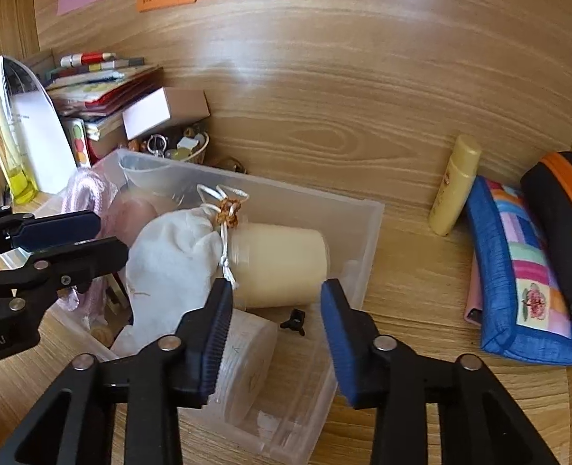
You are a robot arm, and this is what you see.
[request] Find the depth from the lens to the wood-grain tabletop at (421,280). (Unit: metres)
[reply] 0.241 m
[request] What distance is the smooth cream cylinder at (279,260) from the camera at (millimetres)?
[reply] 177 mm
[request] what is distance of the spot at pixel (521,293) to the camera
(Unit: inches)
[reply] 5.9 in
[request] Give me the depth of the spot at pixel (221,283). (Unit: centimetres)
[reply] 11.5 cm
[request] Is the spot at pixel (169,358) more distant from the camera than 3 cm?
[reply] Yes
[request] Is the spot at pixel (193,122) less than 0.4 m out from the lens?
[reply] Yes
